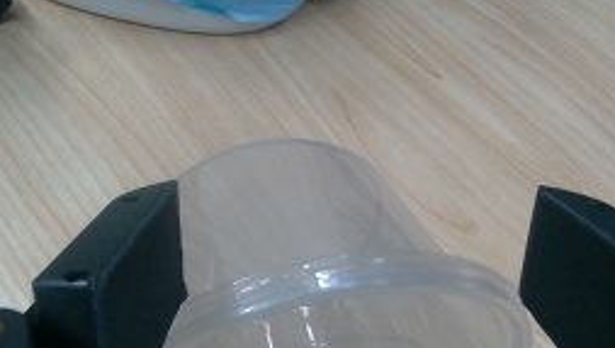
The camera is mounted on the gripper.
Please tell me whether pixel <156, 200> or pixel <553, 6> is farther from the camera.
pixel <553, 6>
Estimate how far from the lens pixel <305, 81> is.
0.282m
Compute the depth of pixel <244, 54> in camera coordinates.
0.286m
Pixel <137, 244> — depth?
0.080m
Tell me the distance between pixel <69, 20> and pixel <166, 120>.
0.086m
